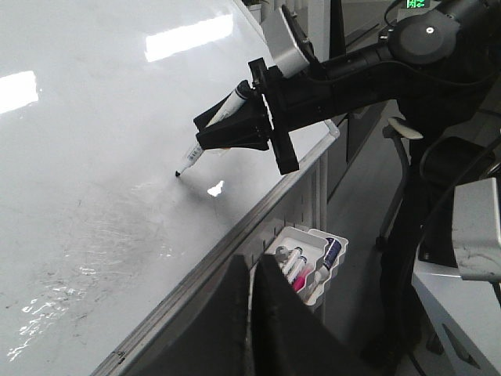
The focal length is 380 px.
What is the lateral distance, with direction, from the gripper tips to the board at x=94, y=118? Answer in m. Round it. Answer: From here, 0.16 m left.
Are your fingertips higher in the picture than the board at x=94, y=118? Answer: No.
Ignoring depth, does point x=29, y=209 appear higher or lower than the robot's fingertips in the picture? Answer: Point x=29, y=209 is higher in the picture.
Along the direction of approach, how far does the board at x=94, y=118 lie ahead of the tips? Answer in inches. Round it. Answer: Approximately 12 in.
